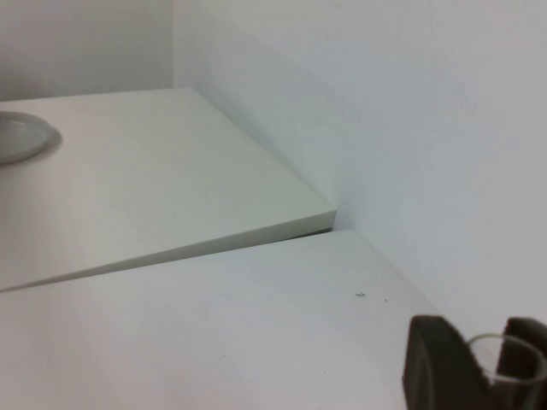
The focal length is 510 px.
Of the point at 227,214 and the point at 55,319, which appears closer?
the point at 55,319

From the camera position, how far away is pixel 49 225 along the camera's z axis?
629 mm

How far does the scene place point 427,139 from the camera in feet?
1.838

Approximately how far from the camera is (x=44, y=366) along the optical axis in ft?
1.501

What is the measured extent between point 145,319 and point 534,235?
37.8 centimetres

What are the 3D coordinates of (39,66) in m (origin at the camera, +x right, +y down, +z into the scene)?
(-0.454, -0.291, 1.043)

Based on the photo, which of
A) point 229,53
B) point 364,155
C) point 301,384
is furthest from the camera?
point 229,53

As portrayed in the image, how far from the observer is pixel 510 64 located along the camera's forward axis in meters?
0.455

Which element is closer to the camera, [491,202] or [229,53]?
[491,202]

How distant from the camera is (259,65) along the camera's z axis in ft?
2.750

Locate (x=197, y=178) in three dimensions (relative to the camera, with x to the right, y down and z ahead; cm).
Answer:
(-10.0, -4.8, 75.1)

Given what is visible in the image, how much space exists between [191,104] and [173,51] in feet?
0.795

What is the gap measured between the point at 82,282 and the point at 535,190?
45.3 cm

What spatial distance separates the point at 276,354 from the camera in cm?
49.8

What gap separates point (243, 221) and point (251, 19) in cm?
35.8

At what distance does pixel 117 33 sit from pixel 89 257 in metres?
0.654

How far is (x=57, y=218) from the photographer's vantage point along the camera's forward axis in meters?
0.644

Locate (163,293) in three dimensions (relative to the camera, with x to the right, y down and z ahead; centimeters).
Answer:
(-11.0, 8.8, 55.2)

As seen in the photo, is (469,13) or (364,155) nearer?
(469,13)

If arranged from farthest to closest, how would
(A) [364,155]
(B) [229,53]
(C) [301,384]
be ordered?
(B) [229,53] → (A) [364,155] → (C) [301,384]

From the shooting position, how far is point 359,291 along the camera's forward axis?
579 mm

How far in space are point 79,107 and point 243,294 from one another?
560mm

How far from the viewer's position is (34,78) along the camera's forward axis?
1.050 m
